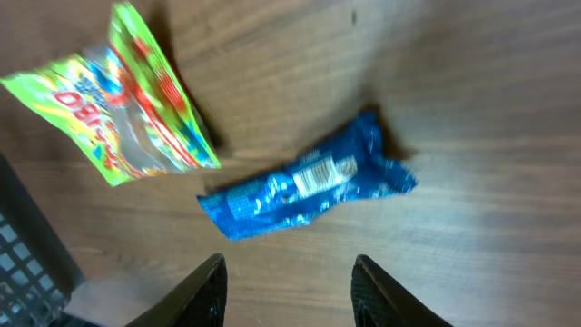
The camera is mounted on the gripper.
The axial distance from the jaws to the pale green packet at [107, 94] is 147 mm.
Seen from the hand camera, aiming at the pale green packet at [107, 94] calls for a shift up.
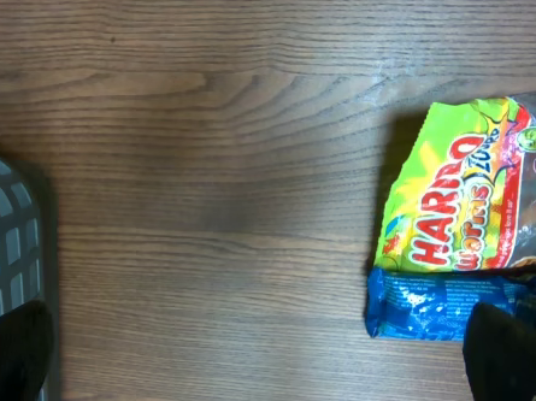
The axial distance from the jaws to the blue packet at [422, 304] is 144 mm.
